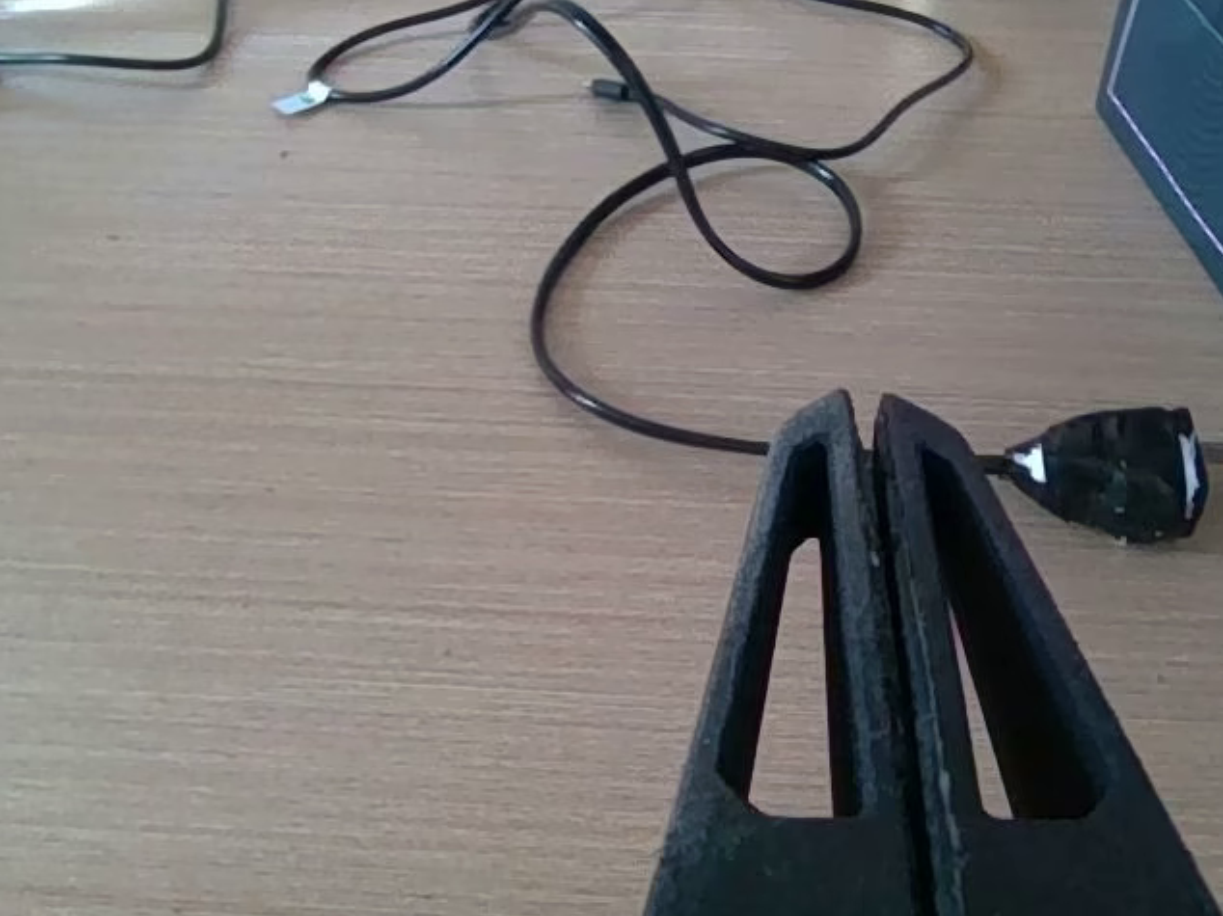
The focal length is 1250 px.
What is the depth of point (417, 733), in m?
0.261
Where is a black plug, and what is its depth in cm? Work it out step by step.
Position in the image: (1133, 471)
Edge pixels: (1089, 413), (1100, 532)
Size in the image = √((1100 - 1089)² + (532 - 413)²) = 120 px
Real size ≈ 2.8 cm
Distance from the camera = focal length × real size / size in the image = 1250 × 2.8 / 120 = 29.2 cm
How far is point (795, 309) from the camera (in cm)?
35.5
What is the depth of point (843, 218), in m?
0.385
